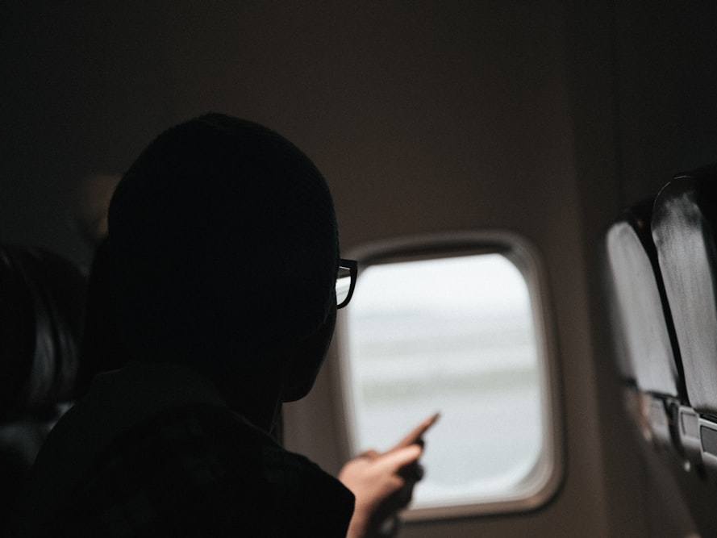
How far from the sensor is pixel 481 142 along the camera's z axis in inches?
97.3

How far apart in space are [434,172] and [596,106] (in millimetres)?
556

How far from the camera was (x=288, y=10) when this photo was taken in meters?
2.43

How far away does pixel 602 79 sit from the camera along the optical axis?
7.81ft

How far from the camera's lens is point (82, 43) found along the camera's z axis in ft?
8.15

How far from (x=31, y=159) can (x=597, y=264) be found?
76.5 inches

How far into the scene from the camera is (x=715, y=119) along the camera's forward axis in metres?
2.29

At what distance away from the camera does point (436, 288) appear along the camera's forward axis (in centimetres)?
262

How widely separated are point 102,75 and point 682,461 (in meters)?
2.11

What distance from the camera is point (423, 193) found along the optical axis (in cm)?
251

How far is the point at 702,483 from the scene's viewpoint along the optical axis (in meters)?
1.62

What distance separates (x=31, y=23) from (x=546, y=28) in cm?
171

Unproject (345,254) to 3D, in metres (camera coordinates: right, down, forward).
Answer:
(-0.04, -0.05, 2.54)

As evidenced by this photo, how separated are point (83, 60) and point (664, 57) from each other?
1.91 m

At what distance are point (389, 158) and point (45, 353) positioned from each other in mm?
1474

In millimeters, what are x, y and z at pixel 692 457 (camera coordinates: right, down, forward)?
(700, 396, 1565)

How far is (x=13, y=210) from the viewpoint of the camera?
2541mm

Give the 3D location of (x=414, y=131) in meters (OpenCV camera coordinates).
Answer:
(0.19, -0.46, 2.49)
